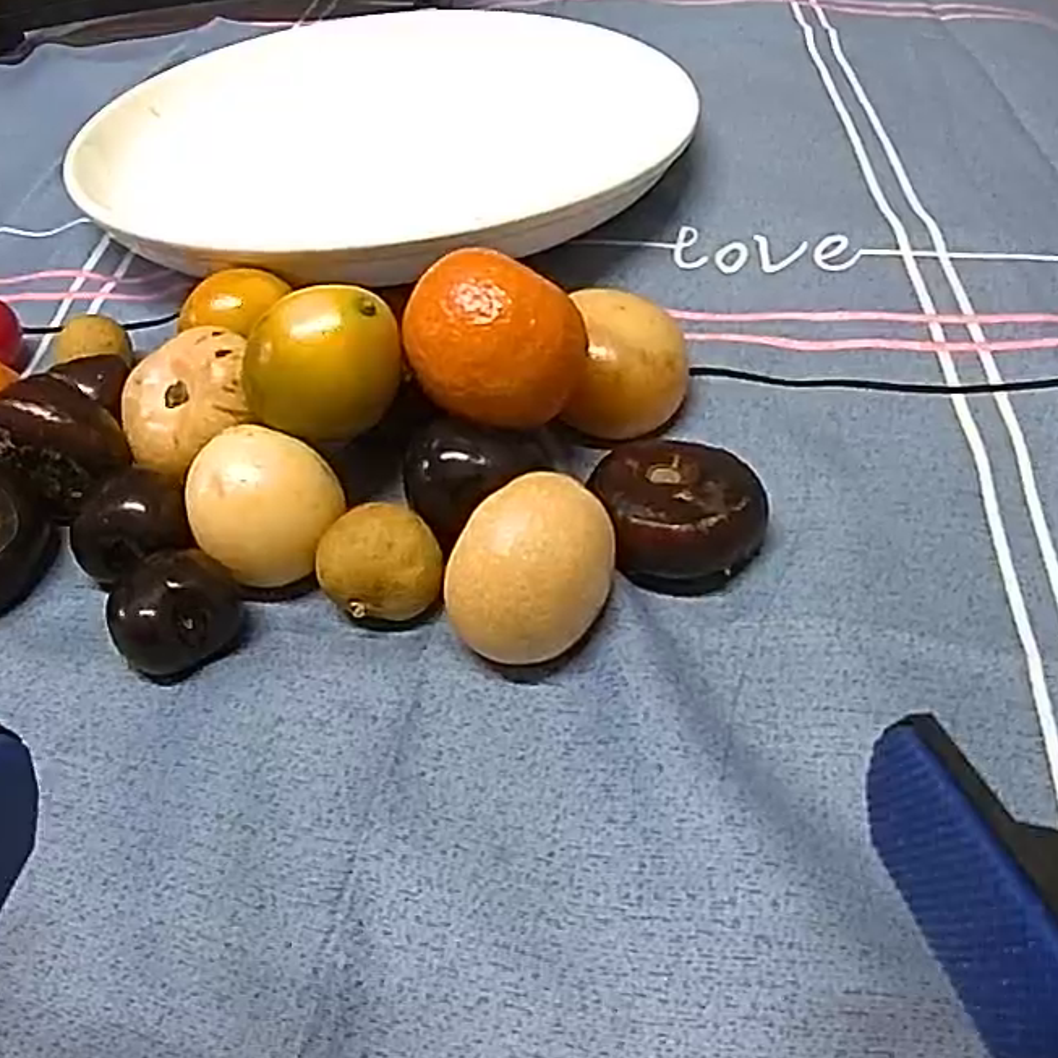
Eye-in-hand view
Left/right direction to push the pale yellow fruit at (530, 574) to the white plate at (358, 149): left.
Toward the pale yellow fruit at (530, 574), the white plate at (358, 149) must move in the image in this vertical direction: down.
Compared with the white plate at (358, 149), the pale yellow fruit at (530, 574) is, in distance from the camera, closer.
